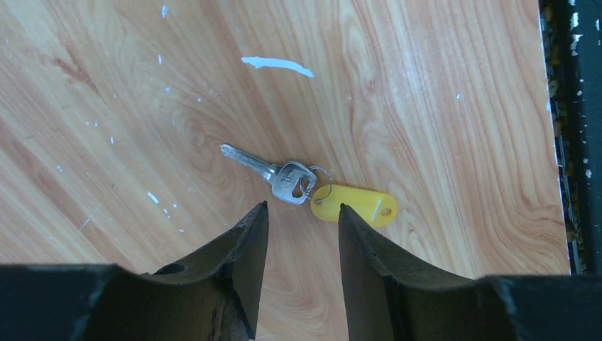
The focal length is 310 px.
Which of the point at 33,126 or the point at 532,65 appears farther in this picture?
the point at 33,126

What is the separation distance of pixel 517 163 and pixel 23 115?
0.854 feet

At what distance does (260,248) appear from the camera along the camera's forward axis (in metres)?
0.115

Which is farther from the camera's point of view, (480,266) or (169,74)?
(480,266)

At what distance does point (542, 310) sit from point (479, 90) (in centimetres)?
13.5

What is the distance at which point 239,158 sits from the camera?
16.3cm

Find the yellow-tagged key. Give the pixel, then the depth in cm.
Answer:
(289, 183), 16.7 cm

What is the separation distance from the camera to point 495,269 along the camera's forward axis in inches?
7.44

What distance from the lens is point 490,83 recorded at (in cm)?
14.1

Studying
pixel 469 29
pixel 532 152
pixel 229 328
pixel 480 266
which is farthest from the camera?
pixel 480 266

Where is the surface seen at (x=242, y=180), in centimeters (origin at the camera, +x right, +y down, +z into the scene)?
(-3.6, 0.4, 17.1)

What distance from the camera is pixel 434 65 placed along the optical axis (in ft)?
0.455

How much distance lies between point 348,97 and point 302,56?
1.15 inches

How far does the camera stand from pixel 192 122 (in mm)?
158

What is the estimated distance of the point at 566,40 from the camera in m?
0.132

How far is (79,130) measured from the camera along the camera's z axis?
16.3 centimetres

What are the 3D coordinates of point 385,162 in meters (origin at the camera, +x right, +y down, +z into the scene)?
(0.041, -0.006, 0.161)

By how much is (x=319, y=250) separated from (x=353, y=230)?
0.087 m
